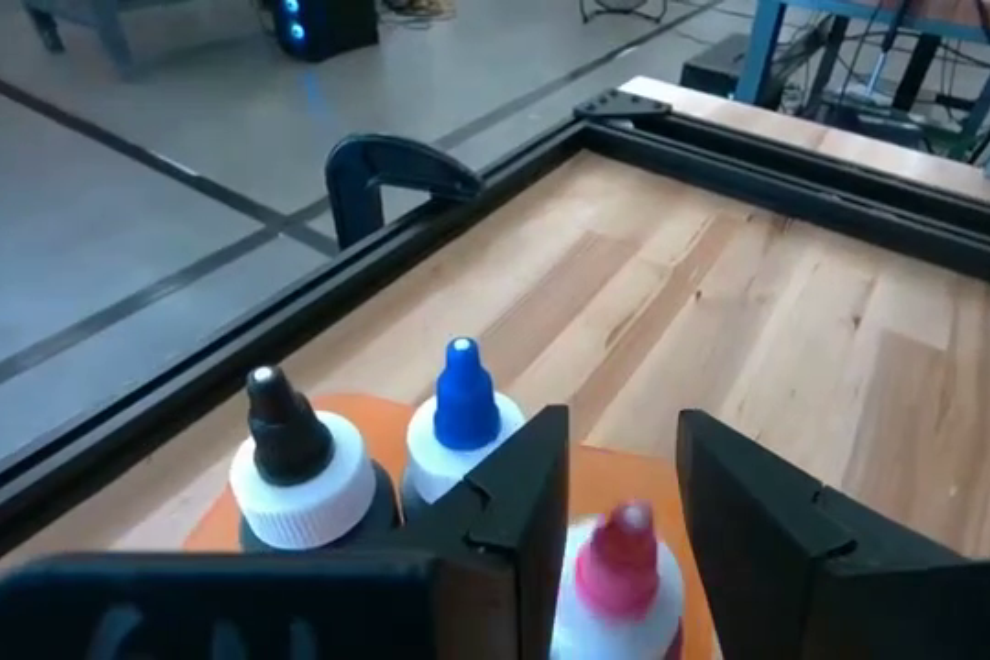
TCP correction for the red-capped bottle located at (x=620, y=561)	3 mm to the left / 18 mm down
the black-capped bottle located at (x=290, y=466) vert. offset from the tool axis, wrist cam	14 mm down
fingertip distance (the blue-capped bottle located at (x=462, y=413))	41 mm
